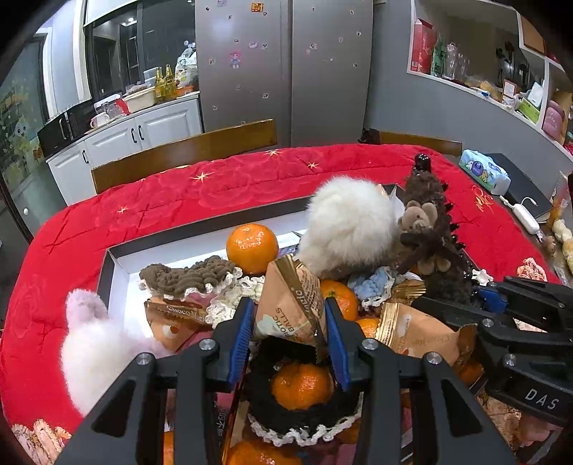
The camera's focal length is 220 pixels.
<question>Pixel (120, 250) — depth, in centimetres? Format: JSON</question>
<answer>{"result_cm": 15.5}</answer>
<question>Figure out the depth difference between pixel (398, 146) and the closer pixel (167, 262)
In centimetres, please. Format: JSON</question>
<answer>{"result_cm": 23.3}</answer>
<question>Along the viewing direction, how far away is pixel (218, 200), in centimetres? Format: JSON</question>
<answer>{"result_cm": 26.1}</answer>
